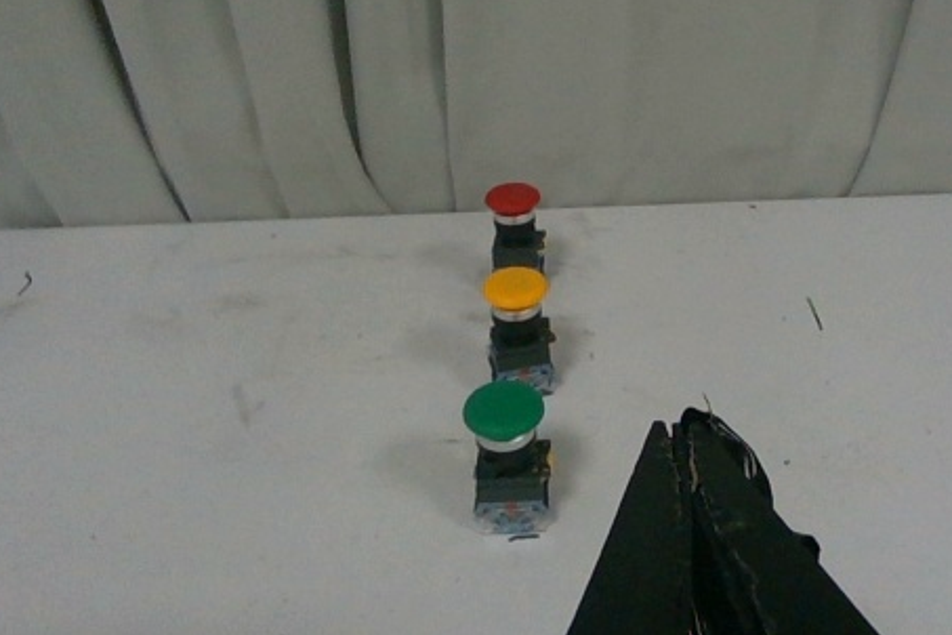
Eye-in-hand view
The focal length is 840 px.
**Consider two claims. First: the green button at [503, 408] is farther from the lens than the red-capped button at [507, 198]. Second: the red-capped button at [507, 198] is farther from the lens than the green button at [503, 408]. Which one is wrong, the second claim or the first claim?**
the first claim

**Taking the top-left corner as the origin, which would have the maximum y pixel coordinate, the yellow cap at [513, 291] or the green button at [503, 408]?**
the green button

